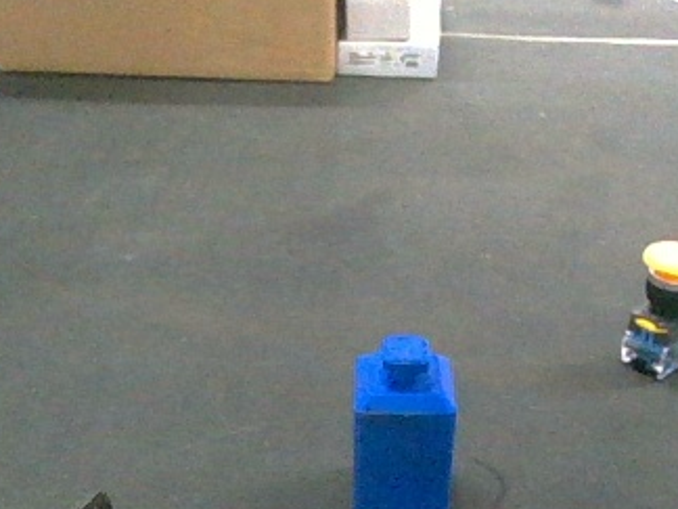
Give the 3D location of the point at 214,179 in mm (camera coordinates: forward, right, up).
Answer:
(837, -119, 71)

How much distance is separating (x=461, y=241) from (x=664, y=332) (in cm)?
23.9

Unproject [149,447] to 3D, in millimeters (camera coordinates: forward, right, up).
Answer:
(455, -102, -105)

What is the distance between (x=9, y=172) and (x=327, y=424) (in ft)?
1.723

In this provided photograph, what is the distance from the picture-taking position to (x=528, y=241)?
2.305 feet

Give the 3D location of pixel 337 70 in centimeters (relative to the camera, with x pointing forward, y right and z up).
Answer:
(120.4, 0.0, 25.1)

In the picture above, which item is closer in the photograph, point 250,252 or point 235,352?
point 235,352

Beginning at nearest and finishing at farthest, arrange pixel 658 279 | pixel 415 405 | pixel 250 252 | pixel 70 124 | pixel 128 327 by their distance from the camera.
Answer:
pixel 415 405, pixel 658 279, pixel 128 327, pixel 250 252, pixel 70 124

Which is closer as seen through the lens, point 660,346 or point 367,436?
point 367,436

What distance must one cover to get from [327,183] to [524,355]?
0.347m

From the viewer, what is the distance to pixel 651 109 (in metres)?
1.078

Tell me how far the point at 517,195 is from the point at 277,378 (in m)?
0.377

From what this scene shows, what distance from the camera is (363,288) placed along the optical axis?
62.5cm

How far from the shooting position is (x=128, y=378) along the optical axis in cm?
51.8

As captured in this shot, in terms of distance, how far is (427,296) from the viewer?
2.009 ft

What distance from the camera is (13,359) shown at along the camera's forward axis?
0.541m

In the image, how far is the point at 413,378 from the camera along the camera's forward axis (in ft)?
1.221

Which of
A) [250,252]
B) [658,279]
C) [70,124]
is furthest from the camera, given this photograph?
[70,124]

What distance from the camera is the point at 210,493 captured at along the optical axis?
1.371 ft

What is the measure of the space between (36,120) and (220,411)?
63.5 centimetres

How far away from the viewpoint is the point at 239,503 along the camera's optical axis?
411 millimetres

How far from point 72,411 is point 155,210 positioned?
1.005 ft
